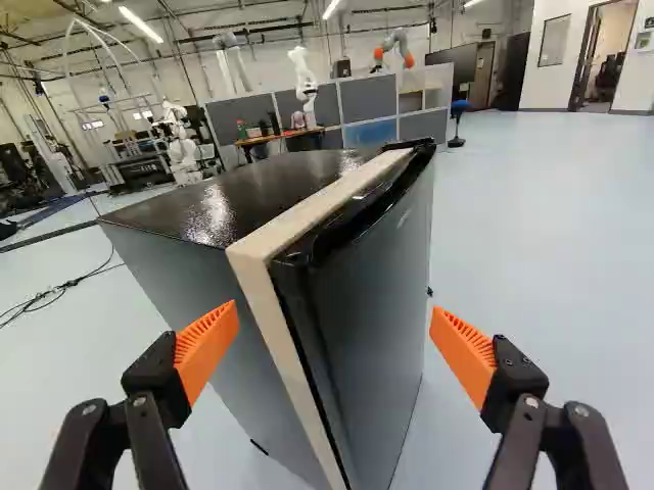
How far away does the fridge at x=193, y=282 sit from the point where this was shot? 303 mm
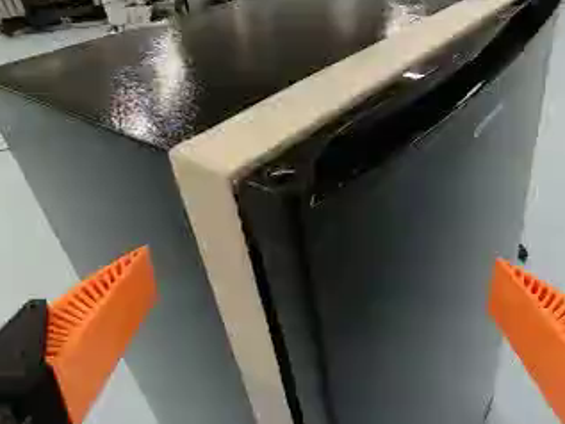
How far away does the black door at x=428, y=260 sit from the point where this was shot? 330 mm
